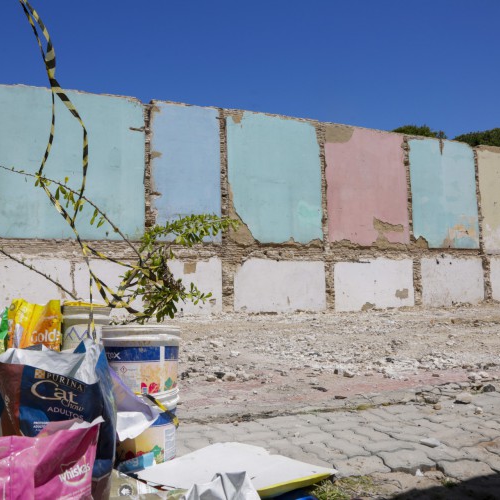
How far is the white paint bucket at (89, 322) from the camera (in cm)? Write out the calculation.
Edge pixels: (61, 321), (110, 321)
Actual span ≈ 29.6 cm
Span in pixels = 110 - 61 = 49 px
Focal length ≈ 570 px
Depth = focal length * actual span / span in pixels = 570 * 29.6 / 49 = 344.3 cm
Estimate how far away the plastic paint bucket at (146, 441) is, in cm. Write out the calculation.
Edge pixels: (117, 444), (176, 443)
Actual span ≈ 26.8 cm
Span in pixels = sqrt((176 - 117)^2 + (444 - 443)^2) = 59 px
Depth = focal length * actual span / span in pixels = 570 * 26.8 / 59 = 258.9 cm
